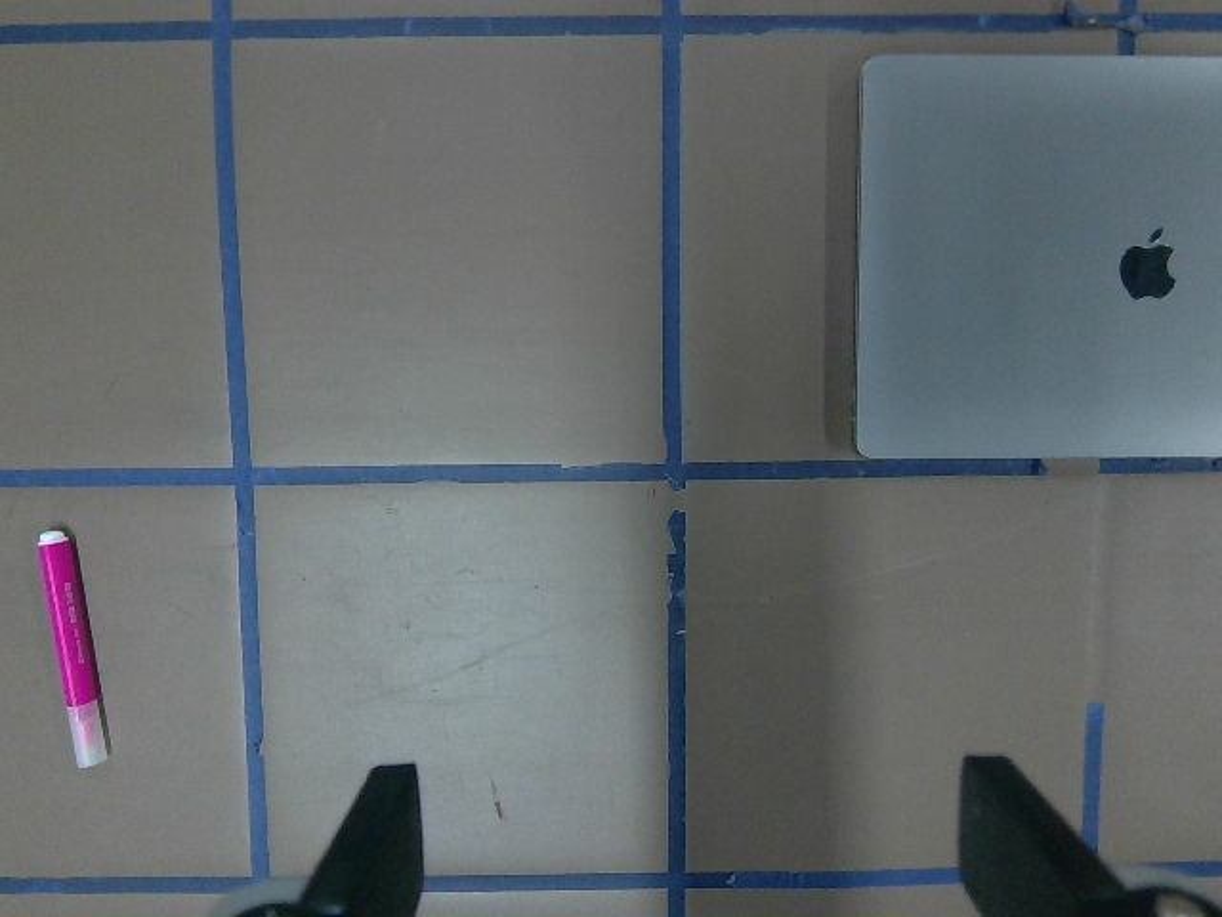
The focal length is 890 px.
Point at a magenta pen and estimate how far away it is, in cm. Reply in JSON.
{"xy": [62, 572], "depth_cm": 49.0}
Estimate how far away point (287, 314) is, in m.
0.484
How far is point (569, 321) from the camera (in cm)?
48.5
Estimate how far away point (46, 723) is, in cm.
50.7
